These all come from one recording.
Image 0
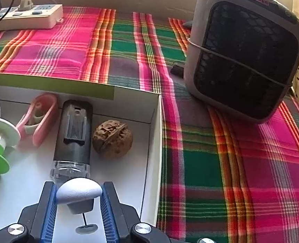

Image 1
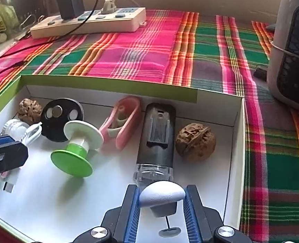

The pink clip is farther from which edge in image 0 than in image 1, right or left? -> Right
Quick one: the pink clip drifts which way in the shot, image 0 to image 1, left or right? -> Right
